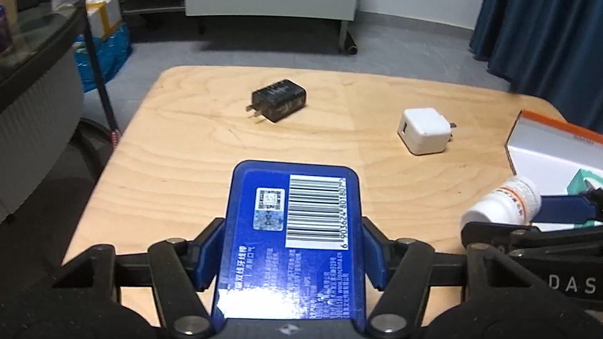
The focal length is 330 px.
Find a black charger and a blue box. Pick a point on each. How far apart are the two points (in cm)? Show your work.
Black charger: at (277, 99), depth ≈ 31.8 cm
Blue box: at (292, 238), depth ≈ 12.5 cm
Difference in the image plane ≈ 8.3 cm
Depth difference = 31.8 - 12.5 = 19.3 cm
Total distance = sqrt(difference in the image plane^2 + depth difference^2) = sqrt(8.3^2 + 19.3^2) = 21.0 cm
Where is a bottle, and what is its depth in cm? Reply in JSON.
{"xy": [503, 203], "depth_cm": 16.2}
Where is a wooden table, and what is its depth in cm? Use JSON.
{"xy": [202, 148], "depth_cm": 28.9}
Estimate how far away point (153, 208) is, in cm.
23.6
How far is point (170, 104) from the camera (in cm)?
33.8
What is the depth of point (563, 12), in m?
0.861
